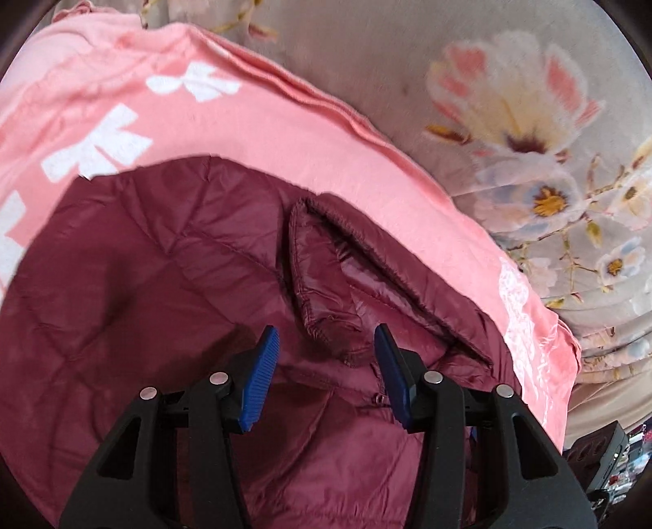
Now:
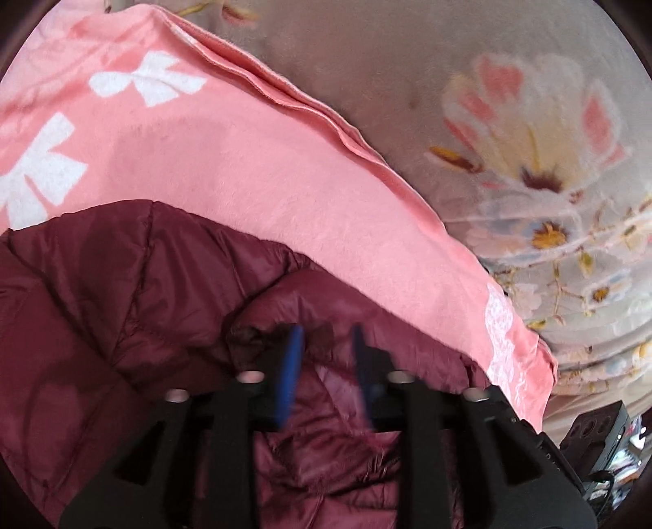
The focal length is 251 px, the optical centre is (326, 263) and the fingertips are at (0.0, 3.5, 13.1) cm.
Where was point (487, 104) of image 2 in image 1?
[462, 82]
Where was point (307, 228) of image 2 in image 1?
[326, 185]
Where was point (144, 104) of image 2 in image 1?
[195, 100]
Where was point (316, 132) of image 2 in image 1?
[333, 123]
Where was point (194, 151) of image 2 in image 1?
[237, 133]
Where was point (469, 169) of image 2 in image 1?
[460, 141]
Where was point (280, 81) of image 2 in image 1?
[300, 83]
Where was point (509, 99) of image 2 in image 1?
[478, 75]
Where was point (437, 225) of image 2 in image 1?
[445, 199]
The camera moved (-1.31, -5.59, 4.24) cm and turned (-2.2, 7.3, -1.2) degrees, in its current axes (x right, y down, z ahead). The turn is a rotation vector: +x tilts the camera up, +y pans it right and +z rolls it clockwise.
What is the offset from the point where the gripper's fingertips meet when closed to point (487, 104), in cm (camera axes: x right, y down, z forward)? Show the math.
In image 1: (462, 82)
Lens distortion: significant, but it mostly cancels in the depth
Without the rotation = (462, 82) rotated by (2.2, -7.3, 1.2) degrees = (430, 81)
Parallax in x = 430 − 487 = -57 px
Pixels from centre = 430 − 326 = 104 px
Depth = (focal length × move right − pixels from centre × move ahead) / parallax = (251 × (-1.31) − 104 × 4.24) / (-57) = (-328.81 − 440.96) / (-57) = -769.77 / (-57) = 13.5 cm
Right of the camera ≈ 12.6 cm
Down from the camera ≈ -12.4 cm
From the fingertips = (right, down, depth) − fingertips = (12.6, -12.4, 13.5) − (0.0, 3.5, 13.1) = (12.6, -15.9, 0.4) cm
Would the fingertips close on that exact spot? no
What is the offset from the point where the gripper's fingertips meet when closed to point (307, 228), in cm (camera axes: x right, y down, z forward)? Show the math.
In image 1: (326, 185)
Lens distortion: small
Without the rotation = (326, 185) rotated by (2.2, -7.3, 1.2) degrees = (295, 173)
Parallax in y = 173 − 228 = -55 px
Pixels from centre = 173 − 263 = -90 px
Depth = (focal length × move down − pixels from centre × move ahead) / parallax = (251 × (-5.59) − (-90) × 4.24) / (-55) = (-1403.09 − (-381.6)) / (-55) = -1021.49 / (-55) = 18.6 cm
Right of the camera = (x − centre x) × depth / focal length = (307 − 326) × 18.6 / 251 = -1.4 cm
Down from the camera = (y − centre y) × depth / focal length = (228 − 263) × 18.6 / 251 = -2.6 cm
From the fingertips = (right, down, depth) − fingertips = (-1.4, -2.6, 18.6) − (0.0, 3.5, 13.1) = (-1.4, -6.1, 5.5) cm
Would the fingertips close on that exact spot? no
